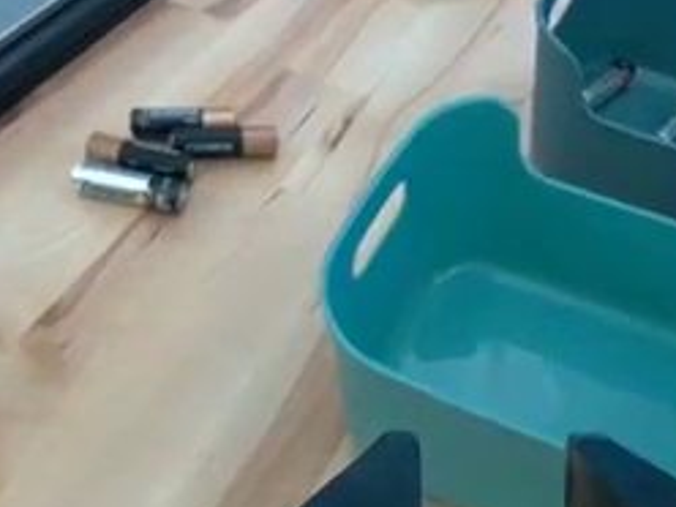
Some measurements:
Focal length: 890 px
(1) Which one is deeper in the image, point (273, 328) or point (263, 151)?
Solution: From the camera's viewpoint, the farther of point (263, 151) and point (273, 328) is point (263, 151).
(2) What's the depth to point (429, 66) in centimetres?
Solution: Judging by eye, point (429, 66) is 49.7 cm from the camera.
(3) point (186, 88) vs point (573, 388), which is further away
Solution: Of point (186, 88) and point (573, 388), the one sitting further away is point (186, 88).
